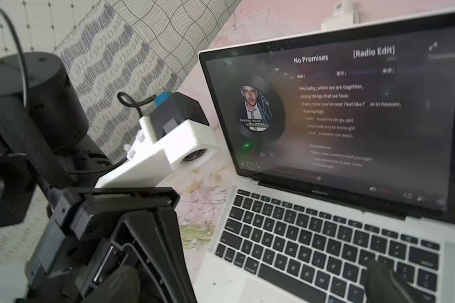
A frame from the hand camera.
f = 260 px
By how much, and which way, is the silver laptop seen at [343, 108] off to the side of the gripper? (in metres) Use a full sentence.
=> To line the gripper up with the silver laptop seen at [343, 108], it needs to move 0.100 metres to the right.
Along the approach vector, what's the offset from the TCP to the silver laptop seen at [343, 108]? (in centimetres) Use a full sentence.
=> Counting only the direction the gripper points, the silver laptop seen at [343, 108] is ahead of the jaw tips by 19.8 centimetres.
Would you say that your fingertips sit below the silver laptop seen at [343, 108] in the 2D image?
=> Yes.
